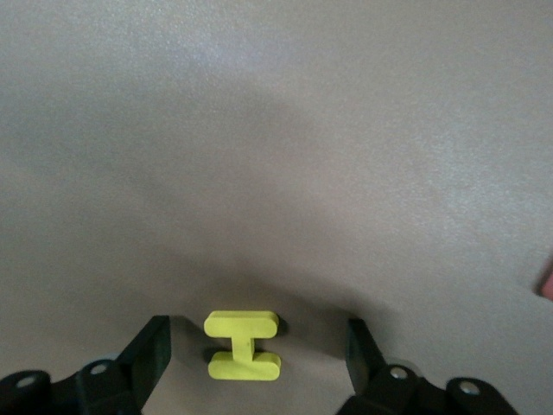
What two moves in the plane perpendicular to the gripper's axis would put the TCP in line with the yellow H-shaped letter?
0.6 cm to the left, 0.1 cm down
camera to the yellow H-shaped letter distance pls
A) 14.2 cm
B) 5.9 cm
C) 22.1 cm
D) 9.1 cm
A)
